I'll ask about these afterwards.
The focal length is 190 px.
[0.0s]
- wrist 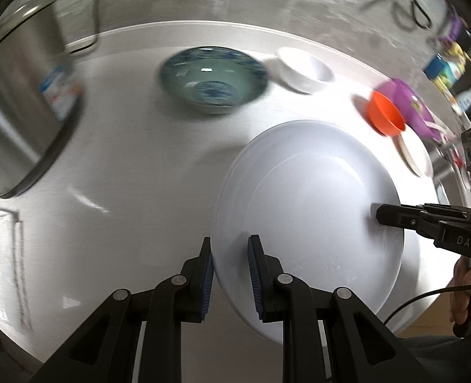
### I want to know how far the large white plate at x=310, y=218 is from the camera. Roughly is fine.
about 14cm

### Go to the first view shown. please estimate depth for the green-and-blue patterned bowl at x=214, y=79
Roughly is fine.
about 26cm

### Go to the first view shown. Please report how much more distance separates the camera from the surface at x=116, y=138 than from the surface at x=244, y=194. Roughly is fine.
about 8cm

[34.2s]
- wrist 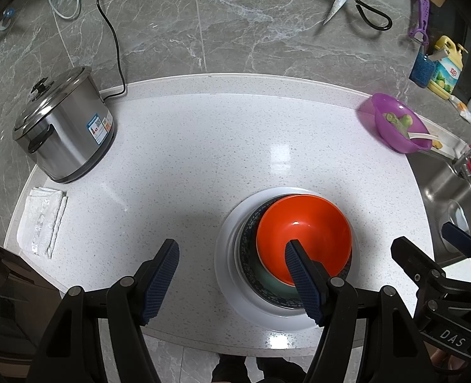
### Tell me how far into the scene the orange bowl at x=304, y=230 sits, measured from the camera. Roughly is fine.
about 24cm

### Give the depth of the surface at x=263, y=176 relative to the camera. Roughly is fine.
about 34cm

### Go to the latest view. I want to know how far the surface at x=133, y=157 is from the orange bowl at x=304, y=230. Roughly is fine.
about 37cm

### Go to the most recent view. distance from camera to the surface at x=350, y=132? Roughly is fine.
about 41cm

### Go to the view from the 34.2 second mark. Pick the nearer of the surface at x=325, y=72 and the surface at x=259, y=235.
the surface at x=259, y=235

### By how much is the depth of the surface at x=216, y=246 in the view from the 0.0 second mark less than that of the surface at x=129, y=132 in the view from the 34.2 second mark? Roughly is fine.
32cm

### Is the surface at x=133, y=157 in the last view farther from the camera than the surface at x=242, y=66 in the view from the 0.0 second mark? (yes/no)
yes

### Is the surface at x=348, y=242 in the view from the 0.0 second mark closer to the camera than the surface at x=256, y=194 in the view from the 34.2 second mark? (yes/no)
yes

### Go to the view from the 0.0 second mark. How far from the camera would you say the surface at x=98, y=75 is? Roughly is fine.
about 25cm

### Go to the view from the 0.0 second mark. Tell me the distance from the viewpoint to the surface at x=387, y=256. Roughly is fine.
about 13cm

